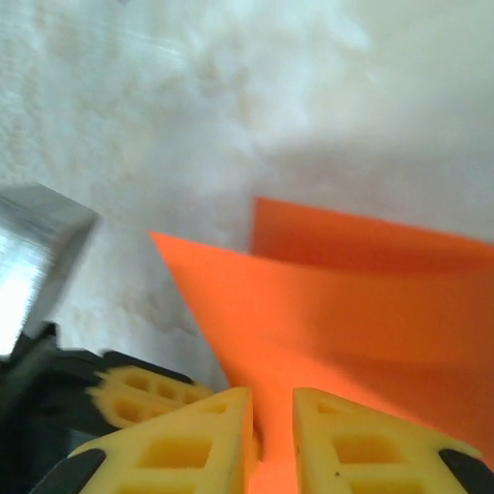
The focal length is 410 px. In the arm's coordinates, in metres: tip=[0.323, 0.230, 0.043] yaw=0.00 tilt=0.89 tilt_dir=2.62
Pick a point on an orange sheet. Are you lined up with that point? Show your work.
Orange sheet: at (372, 312)
Going straight down, the gripper lands at: (358, 371)
Error right in the picture ≈ 0.005 m
Error up in the picture ≈ 0.018 m
Picture right, in the arm's axes = (cos(yaw), sin(yaw)) = (cos(0.00), sin(0.00)) = (1.000, 0.000)
Picture up, in the arm's axes = (-sin(yaw), cos(yaw)) = (0.000, 1.000)
Move = error right · picture right + error up · picture up = 0.005 · (1.000, 0.000) + 0.018 · (0.000, 1.000) = (0.005, 0.018) m
New position = tip + move = (0.323, 0.230) + (0.005, 0.018) = (0.328, 0.248) m
Distance to move = √(0.005² + 0.018²) = 0.019 m
Lined up (within 0.02 m)? 0.019 < 0.02, so yes
